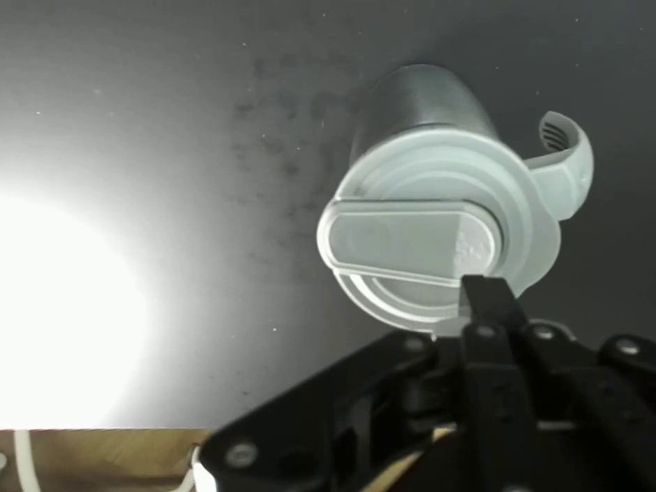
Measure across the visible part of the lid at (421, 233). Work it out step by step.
Real size ~ 8.5 cm
Edge pixels: (338, 280), (528, 174)
Apparent size = sqrt((528 - 338)**2 + (280 - 174)**2) = 218 px
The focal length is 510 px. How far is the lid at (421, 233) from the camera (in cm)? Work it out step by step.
Distance = focal length * real size / apparent size = 510 * 8.5 / 218 = 19.9 cm
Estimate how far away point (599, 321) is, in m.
0.50
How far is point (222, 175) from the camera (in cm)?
44.1
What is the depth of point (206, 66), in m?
0.40
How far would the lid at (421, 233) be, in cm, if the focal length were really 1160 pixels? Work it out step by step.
Distance = focal length * real size / apparent size = 1160 * 8.5 / 218 = 45.2 cm
